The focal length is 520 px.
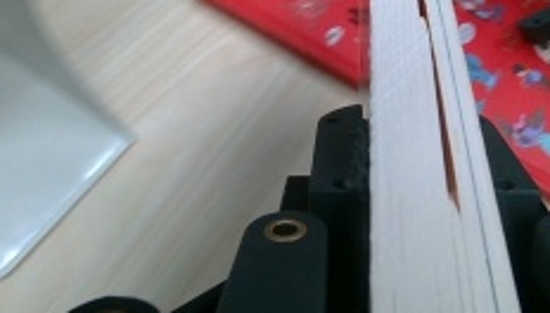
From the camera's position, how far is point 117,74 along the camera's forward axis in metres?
0.280

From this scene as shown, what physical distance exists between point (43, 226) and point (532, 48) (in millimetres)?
269

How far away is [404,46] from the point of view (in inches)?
3.48

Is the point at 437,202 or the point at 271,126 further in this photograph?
the point at 271,126

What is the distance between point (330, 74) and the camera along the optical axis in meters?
0.282

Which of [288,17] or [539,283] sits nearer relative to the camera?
[539,283]

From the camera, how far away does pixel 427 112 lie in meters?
0.078

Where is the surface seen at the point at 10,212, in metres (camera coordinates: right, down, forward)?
(-0.115, 0.024, 0.249)

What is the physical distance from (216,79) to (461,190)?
22.3cm

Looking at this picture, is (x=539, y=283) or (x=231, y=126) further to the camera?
(x=231, y=126)

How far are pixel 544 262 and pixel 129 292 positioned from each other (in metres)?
0.201

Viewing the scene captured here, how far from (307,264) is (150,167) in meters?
0.202

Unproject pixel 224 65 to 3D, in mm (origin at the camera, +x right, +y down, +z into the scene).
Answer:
(-27, -50, 284)

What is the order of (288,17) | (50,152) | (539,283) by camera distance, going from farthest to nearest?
(288,17), (50,152), (539,283)

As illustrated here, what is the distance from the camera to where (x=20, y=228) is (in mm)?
246

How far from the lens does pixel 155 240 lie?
9.66 inches

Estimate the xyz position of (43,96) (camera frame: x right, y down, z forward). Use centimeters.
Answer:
(-11.3, -3.1, 27.2)

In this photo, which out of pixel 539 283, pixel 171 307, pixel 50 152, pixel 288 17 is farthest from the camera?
pixel 288 17

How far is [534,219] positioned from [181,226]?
19.3 cm

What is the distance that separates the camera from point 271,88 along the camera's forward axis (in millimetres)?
278

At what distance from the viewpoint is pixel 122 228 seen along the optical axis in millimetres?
248

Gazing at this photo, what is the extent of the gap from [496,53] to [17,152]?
25.2 cm

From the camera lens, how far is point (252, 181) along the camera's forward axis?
0.257 m
